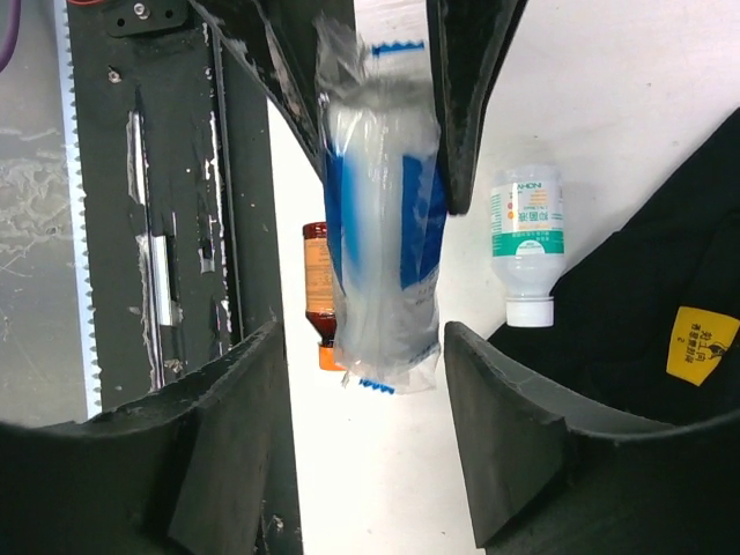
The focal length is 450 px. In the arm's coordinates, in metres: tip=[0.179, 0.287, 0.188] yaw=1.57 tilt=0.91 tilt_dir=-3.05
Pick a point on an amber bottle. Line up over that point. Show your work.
Amber bottle: at (319, 276)
Spot straight below the gripper: (364, 329)
Offset right in the picture ≈ -0.047 m
Offset up in the picture ≈ 0.020 m
Picture right, in the arm's axes = (cos(yaw), sin(yaw)) = (cos(1.57), sin(1.57)) = (0.001, 1.000)
Picture up, in the arm's axes = (-sin(yaw), cos(yaw)) = (-1.000, 0.001)
Move = offset right × picture right + offset up × picture up = -0.047 × (0.001, 1.000) + 0.020 × (-1.000, 0.001) = (-0.020, -0.047) m
Goal = tip + move = (0.179, 0.287) + (-0.020, -0.047) = (0.159, 0.240) m
Length of the move = √((-0.020)² + (-0.047)²) = 0.051 m
Lined up to begin with (within 0.02 m)? 0.051 ≥ 0.02, so no
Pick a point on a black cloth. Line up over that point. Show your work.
Black cloth: at (674, 257)
Spot straight below the gripper: (364, 329)
Offset right in the picture ≈ 0.177 m
Offset up in the picture ≈ 0.031 m
Picture right, in the arm's axes = (cos(yaw), sin(yaw)) = (cos(1.57), sin(1.57)) = (0.001, 1.000)
Picture up, in the arm's axes = (-sin(yaw), cos(yaw)) = (-1.000, 0.001)
Move = offset right × picture right + offset up × picture up = 0.177 × (0.001, 1.000) + 0.031 × (-1.000, 0.001) = (-0.031, 0.177) m
Goal = tip + move = (0.179, 0.287) + (-0.031, 0.177) = (0.148, 0.464) m
Length of the move = √((-0.031)² + 0.177²) = 0.180 m
Lined up to begin with (within 0.02 m)? 0.180 ≥ 0.02, so no
